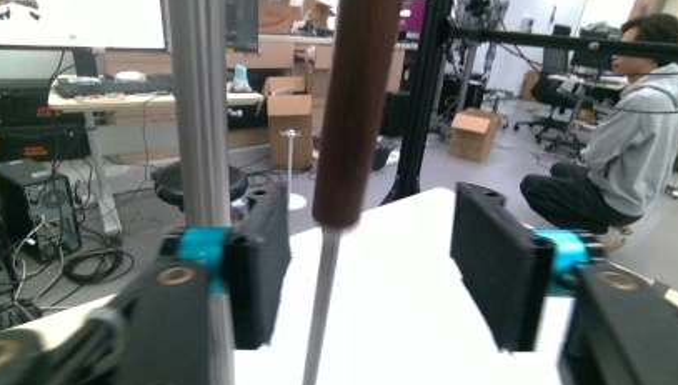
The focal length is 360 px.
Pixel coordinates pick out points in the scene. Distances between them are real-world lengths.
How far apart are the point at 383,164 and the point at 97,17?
6.134 ft

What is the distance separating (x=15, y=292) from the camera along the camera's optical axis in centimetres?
130.1

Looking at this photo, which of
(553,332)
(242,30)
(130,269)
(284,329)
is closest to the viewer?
(284,329)

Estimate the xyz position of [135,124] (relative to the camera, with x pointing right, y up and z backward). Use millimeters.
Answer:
(-1027, 345, -1814)

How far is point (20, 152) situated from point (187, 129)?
2.907 metres

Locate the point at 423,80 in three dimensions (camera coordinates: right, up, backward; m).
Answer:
(0.343, 0.451, -1.461)

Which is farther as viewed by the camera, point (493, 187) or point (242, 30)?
point (493, 187)

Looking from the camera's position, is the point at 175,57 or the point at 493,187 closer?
the point at 175,57

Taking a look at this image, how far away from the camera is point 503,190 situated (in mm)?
2613

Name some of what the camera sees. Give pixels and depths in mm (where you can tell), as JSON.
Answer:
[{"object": "brown handle", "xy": [358, 100]}, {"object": "floor", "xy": [497, 174], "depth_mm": 2909}]

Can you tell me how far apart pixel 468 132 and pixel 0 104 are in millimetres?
3264

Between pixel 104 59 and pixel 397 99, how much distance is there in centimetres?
233.8

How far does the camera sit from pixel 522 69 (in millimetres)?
4621

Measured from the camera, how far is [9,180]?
4.381ft

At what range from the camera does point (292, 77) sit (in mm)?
2714

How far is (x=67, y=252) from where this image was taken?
1509 millimetres

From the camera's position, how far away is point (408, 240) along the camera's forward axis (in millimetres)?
640

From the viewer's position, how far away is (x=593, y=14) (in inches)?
160.75
